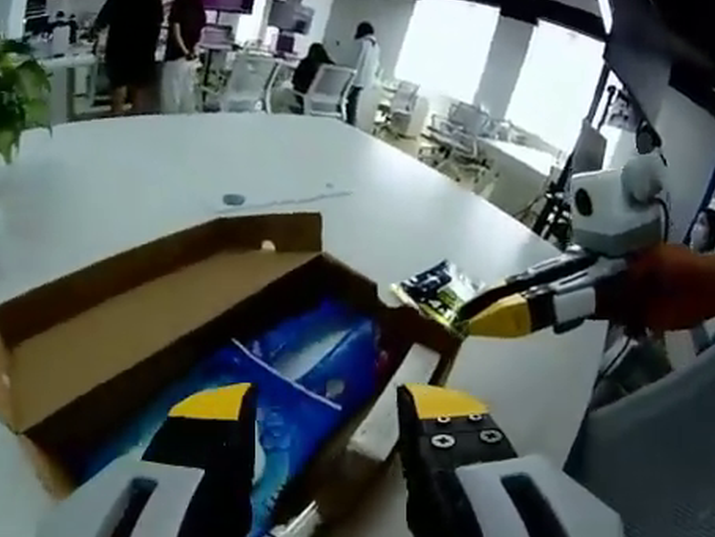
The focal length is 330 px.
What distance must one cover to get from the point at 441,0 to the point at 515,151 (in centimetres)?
401.2

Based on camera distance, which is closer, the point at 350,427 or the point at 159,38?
the point at 350,427

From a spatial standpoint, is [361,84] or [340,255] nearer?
[340,255]

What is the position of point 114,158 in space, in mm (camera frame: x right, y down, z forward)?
(-492, -216, 517)

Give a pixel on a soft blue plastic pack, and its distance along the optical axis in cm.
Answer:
[295, 370], 23.3 cm

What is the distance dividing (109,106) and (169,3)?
99.4 cm

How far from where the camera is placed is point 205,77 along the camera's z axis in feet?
9.299

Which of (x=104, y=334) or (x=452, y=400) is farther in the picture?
(x=104, y=334)

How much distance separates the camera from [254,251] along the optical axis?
14.20 inches

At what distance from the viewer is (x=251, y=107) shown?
93.88 inches

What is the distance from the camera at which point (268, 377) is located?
0.727ft

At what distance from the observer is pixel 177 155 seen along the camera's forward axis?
1.969 ft

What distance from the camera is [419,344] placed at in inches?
11.45

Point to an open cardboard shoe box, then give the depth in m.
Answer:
(76, 355), 0.171 m

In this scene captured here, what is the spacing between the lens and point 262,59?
2164 mm

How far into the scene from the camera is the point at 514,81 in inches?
157.90

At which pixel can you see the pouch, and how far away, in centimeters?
(435, 288), 47.5 centimeters

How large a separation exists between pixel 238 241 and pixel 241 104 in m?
2.425

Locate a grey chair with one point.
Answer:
[696,449]

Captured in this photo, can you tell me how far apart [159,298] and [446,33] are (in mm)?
5868

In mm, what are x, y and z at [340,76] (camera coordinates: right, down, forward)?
(-131, -1834, 2819)
